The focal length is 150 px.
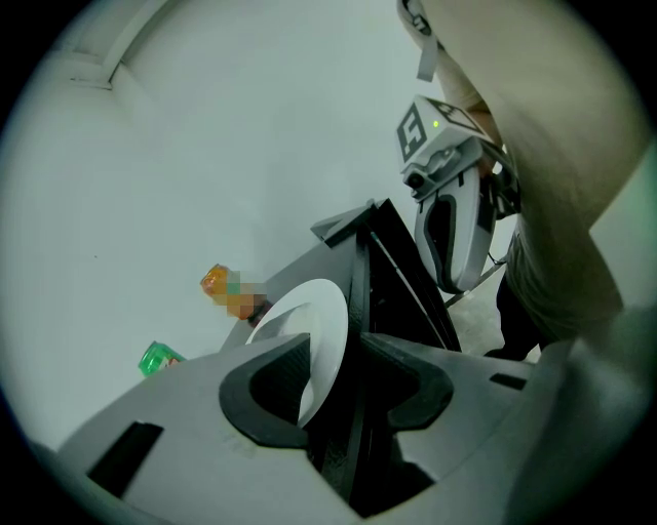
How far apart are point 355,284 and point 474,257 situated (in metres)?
0.101

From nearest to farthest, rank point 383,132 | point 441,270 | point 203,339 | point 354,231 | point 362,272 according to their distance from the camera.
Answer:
point 441,270
point 362,272
point 354,231
point 203,339
point 383,132

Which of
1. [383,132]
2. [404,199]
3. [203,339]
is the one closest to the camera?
[203,339]

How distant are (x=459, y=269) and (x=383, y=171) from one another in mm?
574

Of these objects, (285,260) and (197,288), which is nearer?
(197,288)

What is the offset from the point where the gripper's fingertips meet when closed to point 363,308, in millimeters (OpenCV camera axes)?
(18, -15, 13)

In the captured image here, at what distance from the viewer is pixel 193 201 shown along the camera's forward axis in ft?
1.616

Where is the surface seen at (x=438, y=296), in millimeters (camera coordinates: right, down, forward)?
(273, 91, 348)

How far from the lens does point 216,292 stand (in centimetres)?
23.5

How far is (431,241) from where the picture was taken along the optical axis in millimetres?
138

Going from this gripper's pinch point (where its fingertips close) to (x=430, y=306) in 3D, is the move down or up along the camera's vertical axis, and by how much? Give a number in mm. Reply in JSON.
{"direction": "down", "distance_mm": 63}

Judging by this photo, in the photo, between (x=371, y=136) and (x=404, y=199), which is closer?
(x=371, y=136)

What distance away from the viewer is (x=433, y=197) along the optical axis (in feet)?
0.466

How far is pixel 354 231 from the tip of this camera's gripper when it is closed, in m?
0.164

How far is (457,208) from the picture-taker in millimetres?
107

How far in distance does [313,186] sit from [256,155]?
25.0 centimetres

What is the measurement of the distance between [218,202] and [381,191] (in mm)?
658

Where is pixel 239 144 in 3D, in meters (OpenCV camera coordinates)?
(-0.346, -0.441, 0.447)

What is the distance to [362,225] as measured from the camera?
236mm

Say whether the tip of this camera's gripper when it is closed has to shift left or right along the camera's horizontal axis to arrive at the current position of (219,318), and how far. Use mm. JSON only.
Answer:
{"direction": "left", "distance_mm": 338}

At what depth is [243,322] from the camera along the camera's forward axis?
281 millimetres

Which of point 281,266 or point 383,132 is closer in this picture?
point 383,132

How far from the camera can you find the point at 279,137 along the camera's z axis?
0.457 m

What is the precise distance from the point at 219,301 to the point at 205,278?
0.161 ft

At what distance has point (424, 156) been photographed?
12.3 cm

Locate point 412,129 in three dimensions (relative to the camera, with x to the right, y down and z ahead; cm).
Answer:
(8.4, -13.9, 12.4)

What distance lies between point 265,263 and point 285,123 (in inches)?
22.29
